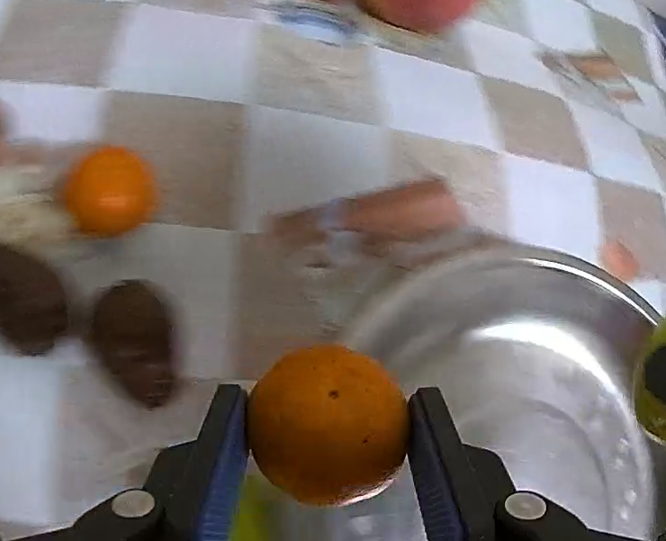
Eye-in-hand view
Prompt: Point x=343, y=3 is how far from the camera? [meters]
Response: 0.292 meters

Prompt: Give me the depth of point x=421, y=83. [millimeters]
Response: 277 millimeters

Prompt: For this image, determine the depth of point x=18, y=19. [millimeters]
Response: 219 millimeters

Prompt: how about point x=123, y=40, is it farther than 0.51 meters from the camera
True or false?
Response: False

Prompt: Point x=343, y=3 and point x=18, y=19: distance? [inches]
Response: 7.1 inches

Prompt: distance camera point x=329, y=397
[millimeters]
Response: 107 millimeters

